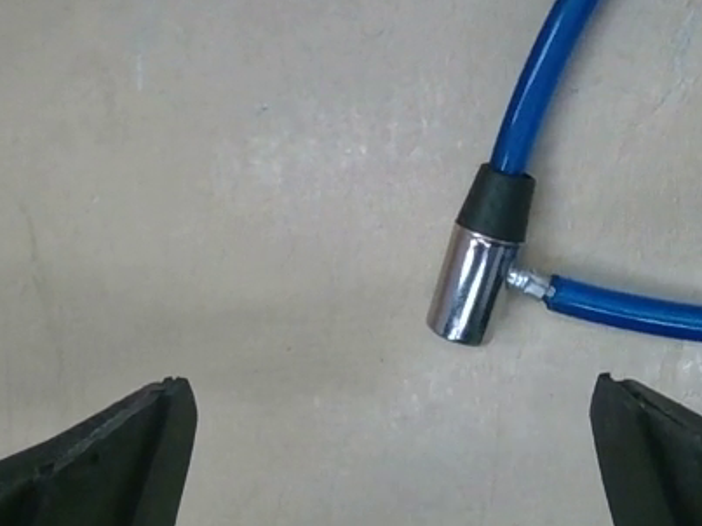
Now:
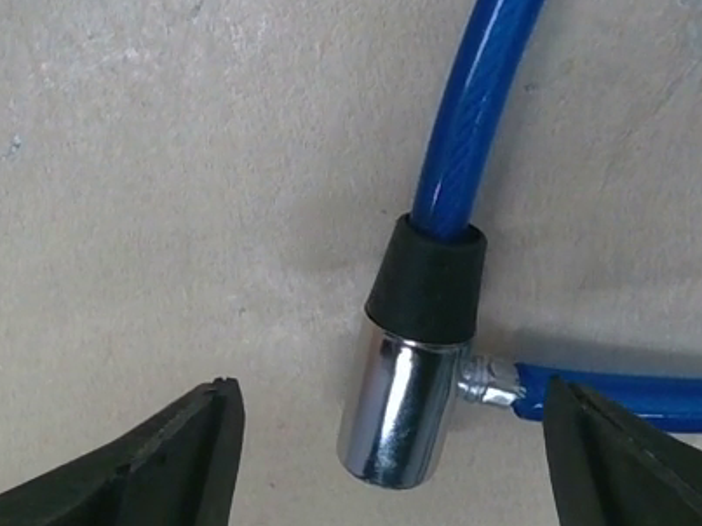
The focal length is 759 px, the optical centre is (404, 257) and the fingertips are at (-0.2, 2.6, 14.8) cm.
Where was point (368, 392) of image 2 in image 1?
[451, 273]
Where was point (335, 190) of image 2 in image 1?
[448, 149]
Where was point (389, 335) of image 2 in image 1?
[467, 232]
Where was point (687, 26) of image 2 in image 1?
[674, 58]
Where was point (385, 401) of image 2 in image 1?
[461, 279]
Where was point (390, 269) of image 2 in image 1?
[472, 193]
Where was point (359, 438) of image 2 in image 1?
[442, 305]
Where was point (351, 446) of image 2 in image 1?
[436, 311]
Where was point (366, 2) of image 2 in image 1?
[478, 34]
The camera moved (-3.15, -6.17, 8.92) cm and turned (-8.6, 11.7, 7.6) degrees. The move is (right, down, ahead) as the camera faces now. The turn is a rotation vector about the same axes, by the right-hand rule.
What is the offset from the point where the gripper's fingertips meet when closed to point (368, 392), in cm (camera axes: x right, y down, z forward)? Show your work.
Same point in image 1: (451, 273)
Lens distortion: small
Corrected for the turn = (451, 273) rotated by (8.6, -11.7, -7.6) degrees = (289, 162)
Parallax in y = 162 - 392 = -230 px
Pixels from centre = 162 - 257 = -95 px
Depth = (focal length × move down - pixels from centre × move ahead) / parallax = (759 × (-6.17) - (-95) × 8.92) / (-230) = (-4683.03 - (-847.4)) / (-230) = -3835.63 / (-230) = 16.7 cm
Right of the camera = (x - centre x) × depth / focal length = (368 - 404) × 16.7 / 759 = -0.8 cm
Down from the camera = (y - centre y) × depth / focal length = (392 - 257) × 16.7 / 759 = 3.0 cm
Offset = (right, down, depth) - fingertips = (-0.8, 3.0, 16.7) - (-0.2, 2.6, 14.8) = (-0.6, 0.4, 1.9) cm
Would the fingertips close on that exact spot? maybe
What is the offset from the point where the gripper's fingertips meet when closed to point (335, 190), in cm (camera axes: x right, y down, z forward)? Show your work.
Same point in image 1: (448, 149)
Lens distortion: small
Corrected for the turn = (448, 149) rotated by (8.6, -11.7, -7.6) degrees = (268, 33)
Parallax in y = 33 - 190 = -157 px
Pixels from centre = 33 - 257 = -224 px
Depth = (focal length × move down - pixels from centre × move ahead) / parallax = (759 × (-6.17) - (-224) × 8.92) / (-157) = (-4683.03 - (-1998.08)) / (-157) = -2684.95 / (-157) = 17.1 cm
Right of the camera = (x - centre x) × depth / focal length = (335 - 404) × 17.1 / 759 = -1.6 cm
Down from the camera = (y - centre y) × depth / focal length = (190 - 257) × 17.1 / 759 = -1.5 cm
Offset = (right, down, depth) - fingertips = (-1.6, -1.5, 17.1) - (-0.2, 2.6, 14.8) = (-1.4, -4.1, 2.3) cm
Would the fingertips close on that exact spot? no
